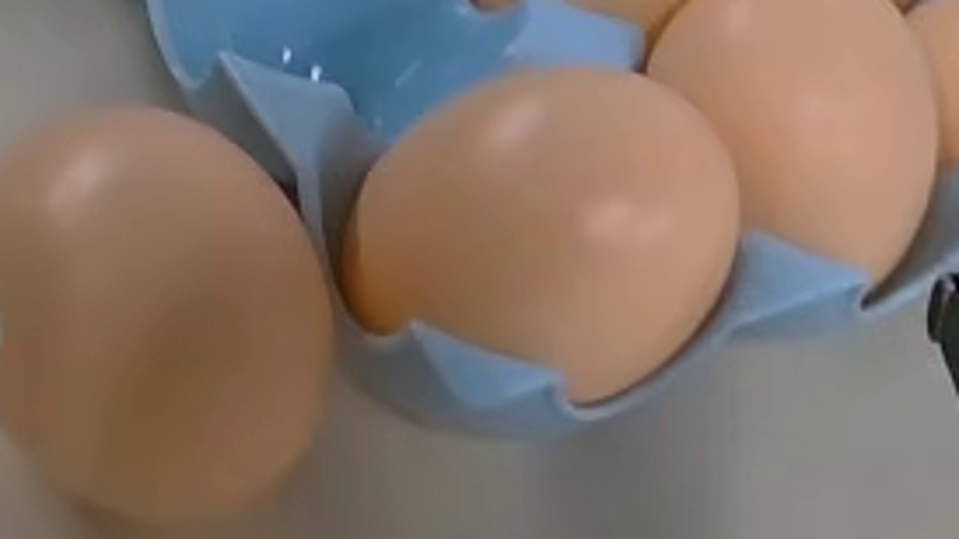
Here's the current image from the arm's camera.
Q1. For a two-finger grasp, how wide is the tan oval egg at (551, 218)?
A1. I'd put it at 4.1 cm.

